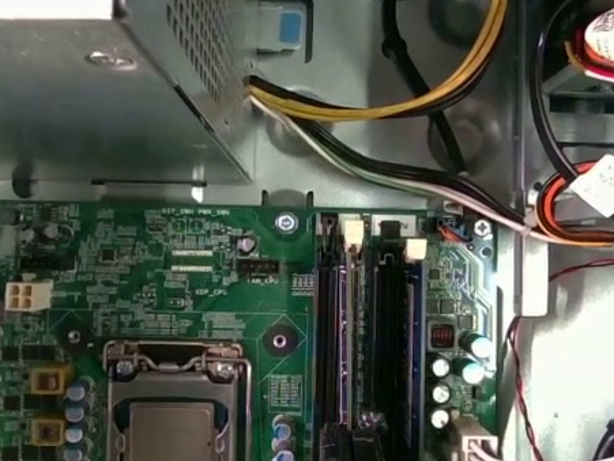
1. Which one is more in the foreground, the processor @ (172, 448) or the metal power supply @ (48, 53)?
The metal power supply is closest.
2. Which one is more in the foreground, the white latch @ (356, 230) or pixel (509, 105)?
The white latch @ (356, 230) is closest.
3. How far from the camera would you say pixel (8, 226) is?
The camera is 19.9 cm from pixel (8, 226).
